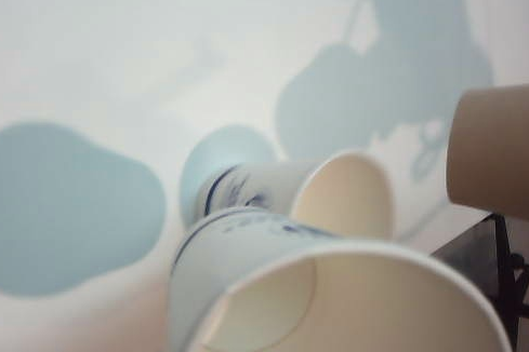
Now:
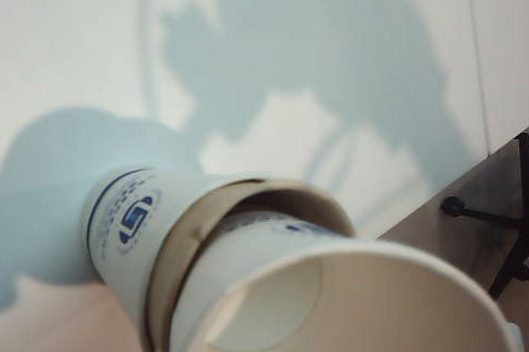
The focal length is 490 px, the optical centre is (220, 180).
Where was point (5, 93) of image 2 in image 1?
[193, 111]
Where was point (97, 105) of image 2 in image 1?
[244, 128]
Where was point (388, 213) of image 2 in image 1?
[425, 245]
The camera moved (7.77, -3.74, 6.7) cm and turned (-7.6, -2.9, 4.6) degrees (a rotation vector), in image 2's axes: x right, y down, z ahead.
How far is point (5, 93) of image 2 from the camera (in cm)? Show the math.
In image 1: (193, 111)
Lens distortion: small
Without the rotation = (193, 111) rotated by (7.6, 2.9, -4.6) degrees = (209, 45)
Parallax in x = 209 - 5 = 204 px
Pixels from centre = 209 - 220 = -11 px
Depth = (focal length * move right - pixels from centre * move ahead) / parallax = (490 * 7.77 - (-11) * 6.7) / 204 = (3807.3 - (-73.7)) / 204 = 3881 / 204 = 19.0 cm
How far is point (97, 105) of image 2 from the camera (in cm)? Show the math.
In image 1: (244, 128)
Lens distortion: small
Without the rotation = (244, 128) rotated by (7.6, 2.9, -4.6) degrees = (263, 58)
Parallax in x = 263 - 97 = 166 px
Pixels from centre = 263 - 220 = 43 px
Depth = (focal length * move right - pixels from centre * move ahead) / parallax = (490 * 7.77 - 43 * 6.7) / 166 = (3807.3 - 288.1) / 166 = 3519.2 / 166 = 21.2 cm
